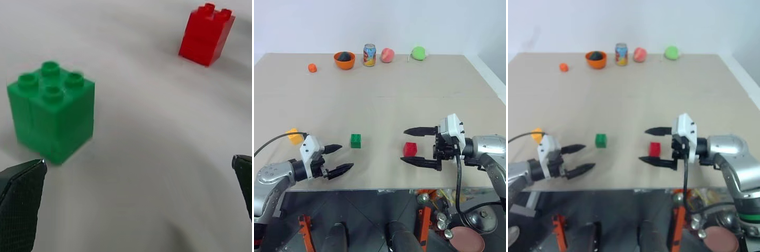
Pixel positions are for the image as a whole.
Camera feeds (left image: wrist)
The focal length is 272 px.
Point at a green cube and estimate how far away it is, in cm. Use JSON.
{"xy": [50, 111], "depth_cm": 12.1}
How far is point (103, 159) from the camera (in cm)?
14.9
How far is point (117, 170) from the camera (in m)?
0.145
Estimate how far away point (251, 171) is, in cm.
8.9
